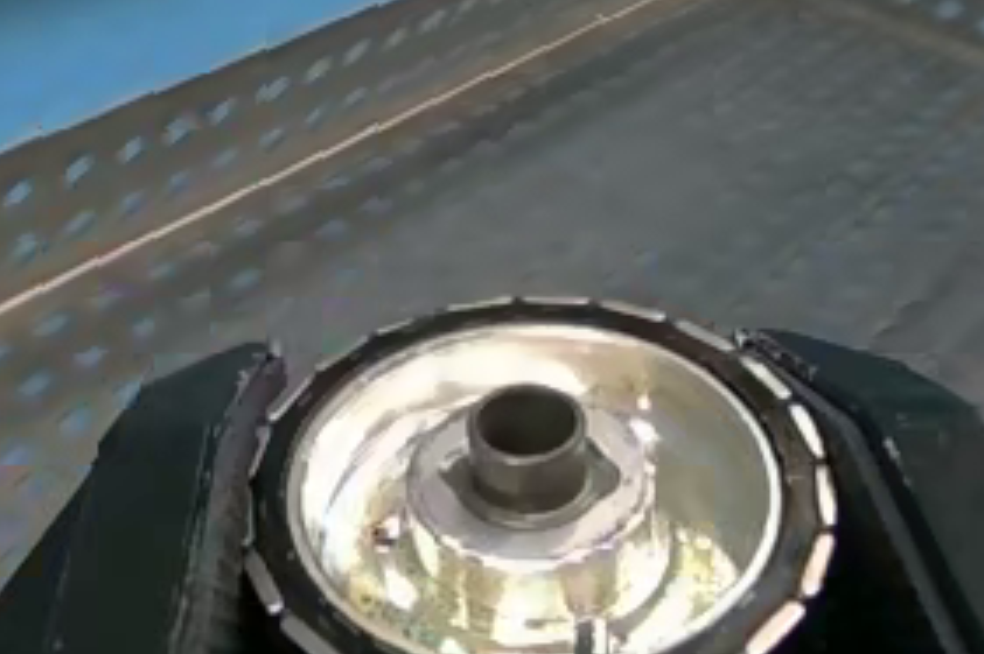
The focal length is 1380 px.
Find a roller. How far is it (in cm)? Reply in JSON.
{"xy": [527, 519], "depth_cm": 7.8}
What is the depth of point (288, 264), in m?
0.34
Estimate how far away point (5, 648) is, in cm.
6.6
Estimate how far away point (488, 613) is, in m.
0.07
